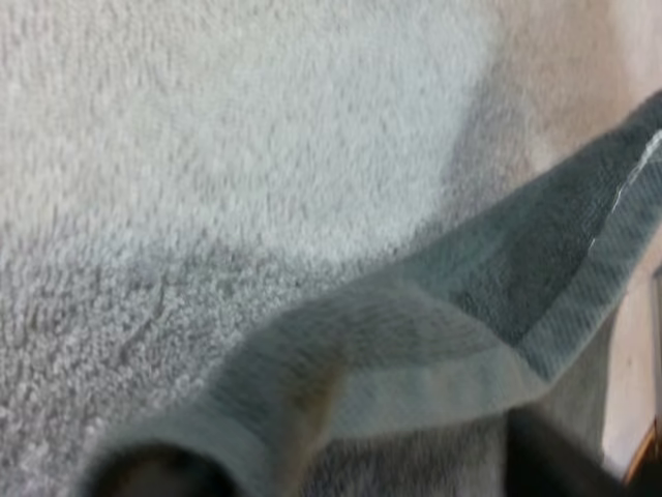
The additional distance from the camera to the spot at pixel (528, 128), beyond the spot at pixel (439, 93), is seven centimetres.
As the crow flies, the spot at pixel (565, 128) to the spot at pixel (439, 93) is fourteen centimetres.
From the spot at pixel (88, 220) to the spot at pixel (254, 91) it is six centimetres.
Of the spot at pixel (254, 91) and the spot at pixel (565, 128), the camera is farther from the spot at pixel (565, 128).
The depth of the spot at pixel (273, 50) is eighteen centimetres.
